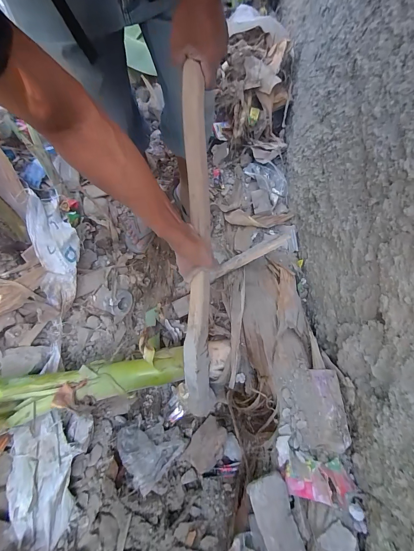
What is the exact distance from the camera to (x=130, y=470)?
2.035ft

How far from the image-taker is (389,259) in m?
0.445

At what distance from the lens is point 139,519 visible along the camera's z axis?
0.592m

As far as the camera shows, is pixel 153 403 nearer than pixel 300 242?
Yes

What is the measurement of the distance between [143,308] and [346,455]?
2.172 ft

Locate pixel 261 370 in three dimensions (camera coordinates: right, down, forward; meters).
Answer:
(0.120, 0.210, 0.598)

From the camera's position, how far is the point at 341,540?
1.480 feet

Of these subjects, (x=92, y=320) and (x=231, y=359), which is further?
(x=92, y=320)

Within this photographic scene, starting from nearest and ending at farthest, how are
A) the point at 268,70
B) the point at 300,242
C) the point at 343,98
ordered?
1. the point at 343,98
2. the point at 300,242
3. the point at 268,70

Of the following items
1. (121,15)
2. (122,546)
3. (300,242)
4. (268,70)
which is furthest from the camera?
(268,70)

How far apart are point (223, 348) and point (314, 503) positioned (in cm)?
33.8

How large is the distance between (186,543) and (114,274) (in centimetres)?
69.4

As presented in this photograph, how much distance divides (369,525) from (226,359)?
0.374 meters

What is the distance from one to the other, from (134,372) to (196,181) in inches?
16.90

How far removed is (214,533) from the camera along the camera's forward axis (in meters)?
0.574

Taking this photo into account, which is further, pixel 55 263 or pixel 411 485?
pixel 55 263

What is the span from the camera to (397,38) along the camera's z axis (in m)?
0.459

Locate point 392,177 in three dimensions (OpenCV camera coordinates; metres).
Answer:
(0.308, -0.163, 0.449)

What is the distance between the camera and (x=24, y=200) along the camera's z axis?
2.563 feet

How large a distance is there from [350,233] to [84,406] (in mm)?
666

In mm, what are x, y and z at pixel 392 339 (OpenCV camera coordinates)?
(288, 100, 420)

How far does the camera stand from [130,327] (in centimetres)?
86.6

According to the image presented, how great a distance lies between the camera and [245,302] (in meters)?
0.747
